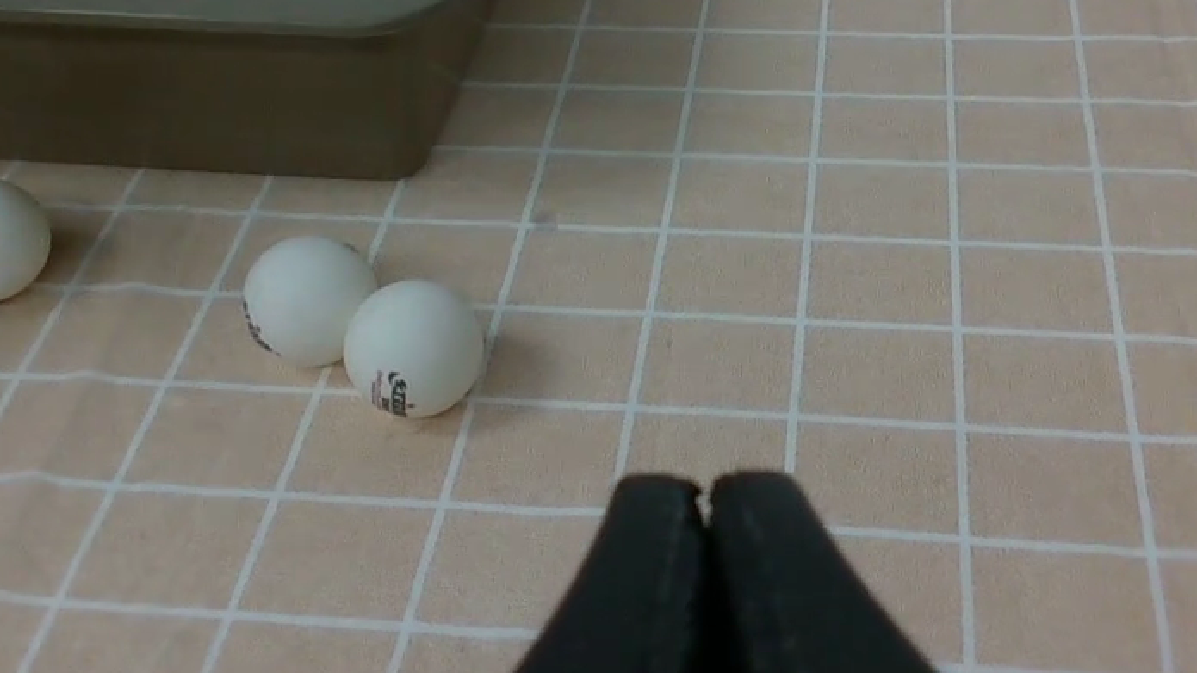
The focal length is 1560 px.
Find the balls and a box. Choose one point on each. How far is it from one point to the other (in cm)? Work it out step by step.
Balls: at (414, 346), depth ≈ 44.2 cm
Box: at (85, 2), depth ≈ 48.7 cm
Offset in the image plane ≈ 15.0 cm
Depth offset = 48.7 - 44.2 = 4.5 cm
Total distance = √(offset in the image plane² + depth offset²) = √(15.0² + 4.5²) = 15.7 cm
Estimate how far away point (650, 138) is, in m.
0.56
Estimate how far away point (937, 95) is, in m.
0.57
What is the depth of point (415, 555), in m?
0.43
